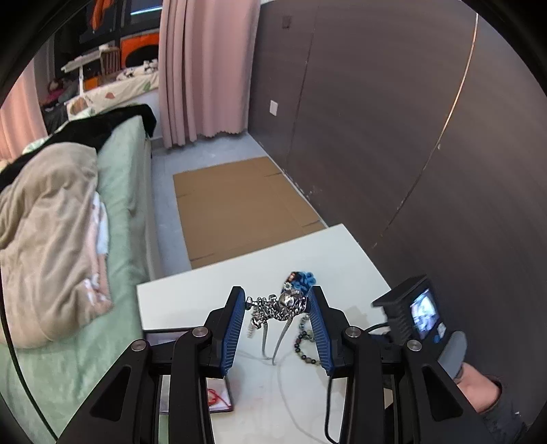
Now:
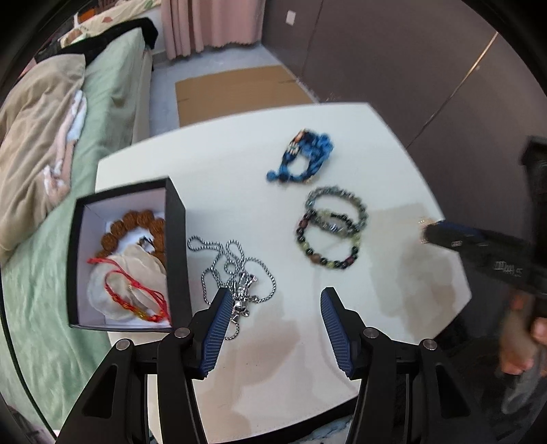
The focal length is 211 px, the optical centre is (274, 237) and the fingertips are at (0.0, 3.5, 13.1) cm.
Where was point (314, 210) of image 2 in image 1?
[305, 331]
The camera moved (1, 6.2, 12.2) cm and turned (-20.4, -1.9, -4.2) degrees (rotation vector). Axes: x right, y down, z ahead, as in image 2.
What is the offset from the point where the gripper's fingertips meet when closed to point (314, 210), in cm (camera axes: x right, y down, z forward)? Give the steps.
Same point in image 1: (305, 331)
Lens distortion: too large to triangulate
Depth by eye ≈ 20.7 cm
Right of the camera = (x - centre x) * depth / focal length = (314 - 274) * 20.7 / 211 = 3.9 cm
Down from the camera = (y - centre y) * depth / focal length = (210 - 237) * 20.7 / 211 = -2.6 cm
From the fingertips = (right, down, depth) - fingertips = (3.9, -2.6, 20.7) - (0.0, 3.5, 13.1) = (3.9, -6.1, 7.6) cm
Between the fingers? no
